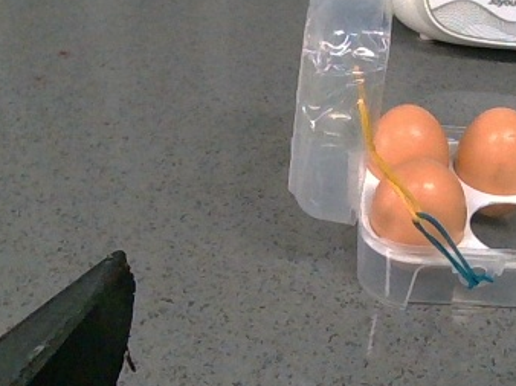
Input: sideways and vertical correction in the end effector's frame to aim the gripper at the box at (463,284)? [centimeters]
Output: right: 5.2 cm, then down: 11.7 cm
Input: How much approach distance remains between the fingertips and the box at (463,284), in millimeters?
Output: 125 mm
